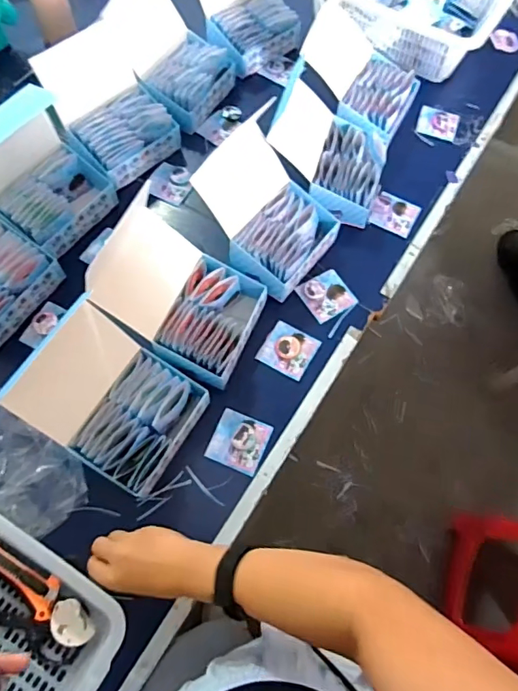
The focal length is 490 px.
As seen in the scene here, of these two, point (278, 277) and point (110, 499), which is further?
point (278, 277)

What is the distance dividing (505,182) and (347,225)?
47.12 inches

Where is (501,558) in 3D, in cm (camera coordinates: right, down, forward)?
(61.4, 53.9, 125.6)

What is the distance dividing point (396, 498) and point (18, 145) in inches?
47.39

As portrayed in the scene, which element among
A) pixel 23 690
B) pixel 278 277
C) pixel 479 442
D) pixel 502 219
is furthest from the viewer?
pixel 502 219

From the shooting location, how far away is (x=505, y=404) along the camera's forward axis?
1.428 meters

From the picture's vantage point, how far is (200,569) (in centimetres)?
48.1

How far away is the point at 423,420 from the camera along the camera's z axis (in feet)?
4.724

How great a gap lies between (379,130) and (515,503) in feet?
3.738

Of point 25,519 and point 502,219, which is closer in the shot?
point 25,519

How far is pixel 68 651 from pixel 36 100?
670 mm

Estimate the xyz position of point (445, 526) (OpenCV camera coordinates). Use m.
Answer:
(0.508, 0.493, 1.351)

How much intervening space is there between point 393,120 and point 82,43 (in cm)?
49.2

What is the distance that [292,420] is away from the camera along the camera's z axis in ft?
2.130

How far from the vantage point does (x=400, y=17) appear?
915mm

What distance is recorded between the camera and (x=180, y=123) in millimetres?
805

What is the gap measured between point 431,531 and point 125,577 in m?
1.075

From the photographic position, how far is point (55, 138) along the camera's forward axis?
73.1 centimetres

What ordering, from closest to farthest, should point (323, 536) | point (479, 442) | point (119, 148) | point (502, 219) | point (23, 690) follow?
point (23, 690), point (119, 148), point (323, 536), point (479, 442), point (502, 219)

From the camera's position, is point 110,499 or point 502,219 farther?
point 502,219

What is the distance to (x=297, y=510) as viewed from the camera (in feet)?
4.358

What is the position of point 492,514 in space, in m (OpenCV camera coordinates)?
(0.643, 0.466, 1.366)

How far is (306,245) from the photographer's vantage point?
2.273ft
